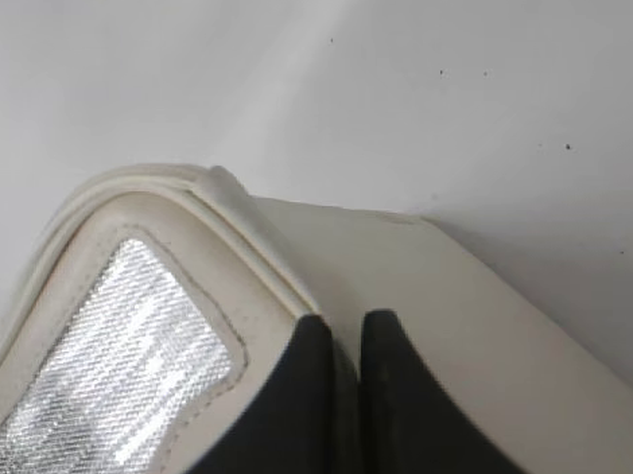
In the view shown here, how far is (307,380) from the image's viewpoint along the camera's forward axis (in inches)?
3.63

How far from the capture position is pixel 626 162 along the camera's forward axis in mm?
219

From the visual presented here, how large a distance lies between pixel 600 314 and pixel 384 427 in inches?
6.48

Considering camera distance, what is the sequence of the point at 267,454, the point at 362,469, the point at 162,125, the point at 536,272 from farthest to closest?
the point at 162,125 > the point at 536,272 > the point at 362,469 > the point at 267,454

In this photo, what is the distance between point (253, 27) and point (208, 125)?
0.184 ft

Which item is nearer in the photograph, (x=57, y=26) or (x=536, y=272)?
(x=536, y=272)

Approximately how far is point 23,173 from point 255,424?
436 mm

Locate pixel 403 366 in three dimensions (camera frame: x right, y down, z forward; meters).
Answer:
(0.012, 0.019, 0.094)

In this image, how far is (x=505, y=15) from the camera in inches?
9.79

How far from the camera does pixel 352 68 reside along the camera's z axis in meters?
0.293

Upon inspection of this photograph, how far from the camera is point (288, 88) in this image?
1.037ft

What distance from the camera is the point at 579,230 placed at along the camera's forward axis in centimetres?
22.7

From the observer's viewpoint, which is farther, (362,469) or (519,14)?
(519,14)

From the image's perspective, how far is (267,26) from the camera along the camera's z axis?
0.328 meters

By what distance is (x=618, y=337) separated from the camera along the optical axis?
217 mm

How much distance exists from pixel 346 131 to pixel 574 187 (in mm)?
105

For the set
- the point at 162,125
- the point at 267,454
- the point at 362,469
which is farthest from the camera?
the point at 162,125

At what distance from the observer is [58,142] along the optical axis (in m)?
0.443

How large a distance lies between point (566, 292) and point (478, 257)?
0.114ft

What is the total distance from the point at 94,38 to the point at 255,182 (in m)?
0.173

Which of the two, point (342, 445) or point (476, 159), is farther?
point (476, 159)

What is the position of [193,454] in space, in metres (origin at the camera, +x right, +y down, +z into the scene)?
(-0.027, 0.048, 0.149)

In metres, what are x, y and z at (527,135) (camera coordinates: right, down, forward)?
(0.078, -0.038, 0.241)
